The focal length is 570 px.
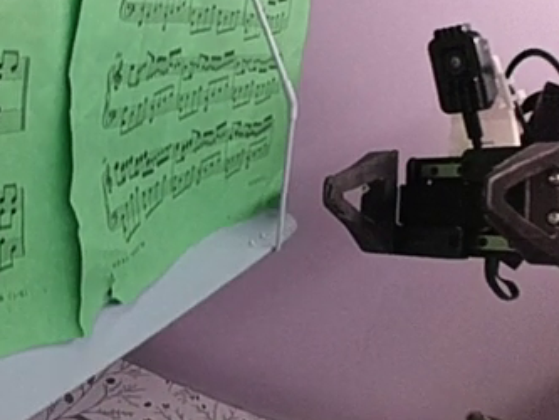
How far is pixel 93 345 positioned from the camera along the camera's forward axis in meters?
0.206

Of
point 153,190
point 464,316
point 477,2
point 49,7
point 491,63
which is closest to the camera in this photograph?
point 49,7

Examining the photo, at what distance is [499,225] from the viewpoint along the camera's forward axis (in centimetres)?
26.5

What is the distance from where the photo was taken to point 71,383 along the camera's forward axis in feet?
0.613

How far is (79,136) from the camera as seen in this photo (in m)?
0.185

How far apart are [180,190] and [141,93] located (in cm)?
6.7

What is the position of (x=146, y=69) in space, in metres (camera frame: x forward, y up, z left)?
(0.216, 0.055, 0.052)

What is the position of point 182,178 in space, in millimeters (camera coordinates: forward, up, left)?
(272, 15, 47)

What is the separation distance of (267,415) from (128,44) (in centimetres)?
72.2

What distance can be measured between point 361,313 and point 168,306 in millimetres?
566

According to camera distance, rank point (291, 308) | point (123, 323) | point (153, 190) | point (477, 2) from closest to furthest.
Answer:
1. point (123, 323)
2. point (153, 190)
3. point (477, 2)
4. point (291, 308)

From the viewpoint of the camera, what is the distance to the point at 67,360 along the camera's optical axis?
0.640 feet

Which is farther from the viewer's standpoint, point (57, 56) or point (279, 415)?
point (279, 415)

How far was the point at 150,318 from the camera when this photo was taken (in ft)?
0.774

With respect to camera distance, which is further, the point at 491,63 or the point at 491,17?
the point at 491,17

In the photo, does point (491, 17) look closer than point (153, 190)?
No

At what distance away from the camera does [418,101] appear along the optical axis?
0.687m

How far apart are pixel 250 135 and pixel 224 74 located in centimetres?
5.3

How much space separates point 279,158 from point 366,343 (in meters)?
0.489

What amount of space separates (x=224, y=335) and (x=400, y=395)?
27.8 cm

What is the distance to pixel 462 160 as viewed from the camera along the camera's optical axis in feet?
1.124

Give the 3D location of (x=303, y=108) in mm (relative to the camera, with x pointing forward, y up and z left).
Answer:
(728, 130, -31)

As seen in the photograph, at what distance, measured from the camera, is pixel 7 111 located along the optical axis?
0.157 m
